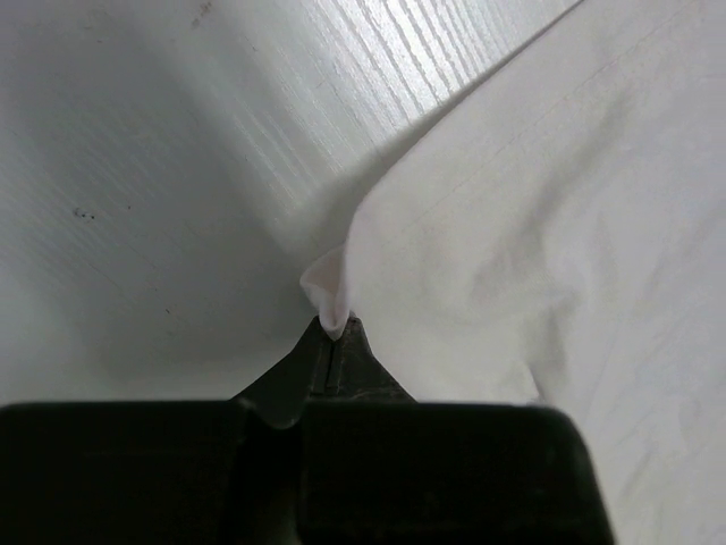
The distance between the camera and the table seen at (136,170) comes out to 12.3 centimeters.
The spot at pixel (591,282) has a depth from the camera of 17.2 centimeters.
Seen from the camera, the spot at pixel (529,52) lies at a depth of 12.5 centimeters.
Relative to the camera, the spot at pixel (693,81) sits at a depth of 13.7 centimeters.
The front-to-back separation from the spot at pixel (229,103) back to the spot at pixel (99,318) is 2.5 centimeters.
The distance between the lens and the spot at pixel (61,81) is 10.9 centimeters.
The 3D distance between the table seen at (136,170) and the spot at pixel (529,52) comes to 11.5 centimeters.
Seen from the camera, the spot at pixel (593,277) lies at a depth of 17.0 centimeters.
